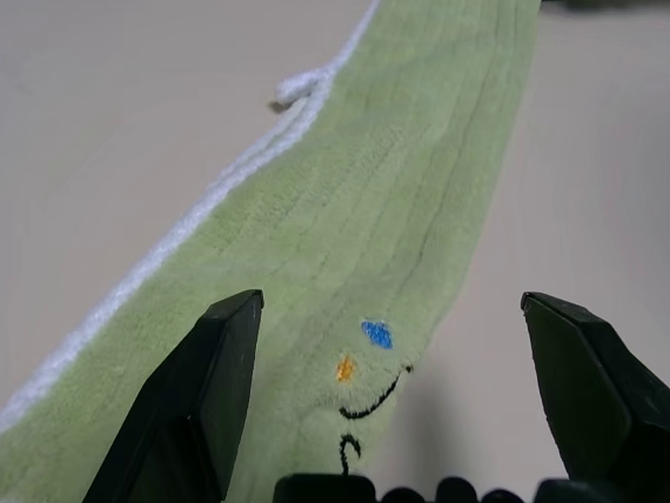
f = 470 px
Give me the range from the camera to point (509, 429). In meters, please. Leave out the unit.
0.158
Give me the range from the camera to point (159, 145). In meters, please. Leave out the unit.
0.236
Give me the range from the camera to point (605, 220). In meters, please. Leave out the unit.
0.222
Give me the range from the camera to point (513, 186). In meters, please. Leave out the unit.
0.231
